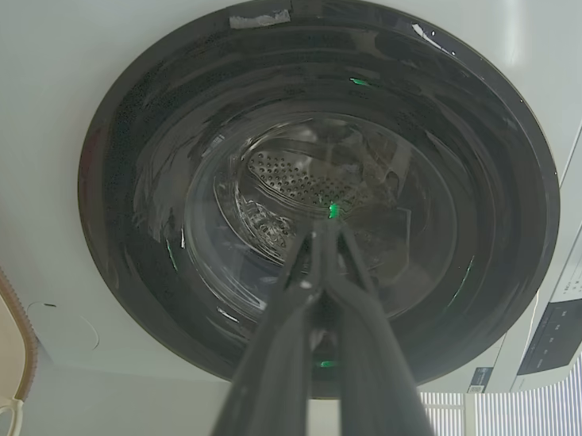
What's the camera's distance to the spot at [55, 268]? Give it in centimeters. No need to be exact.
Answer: Depth: 55 cm.
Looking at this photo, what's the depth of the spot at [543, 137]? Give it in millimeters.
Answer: Looks like 322 mm.
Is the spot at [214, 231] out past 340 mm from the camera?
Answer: yes
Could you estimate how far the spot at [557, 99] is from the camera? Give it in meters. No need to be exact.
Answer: I'd estimate 0.33 m.
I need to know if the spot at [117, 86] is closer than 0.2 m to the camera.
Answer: no
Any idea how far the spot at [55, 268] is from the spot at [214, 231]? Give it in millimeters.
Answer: They're about 236 mm apart.
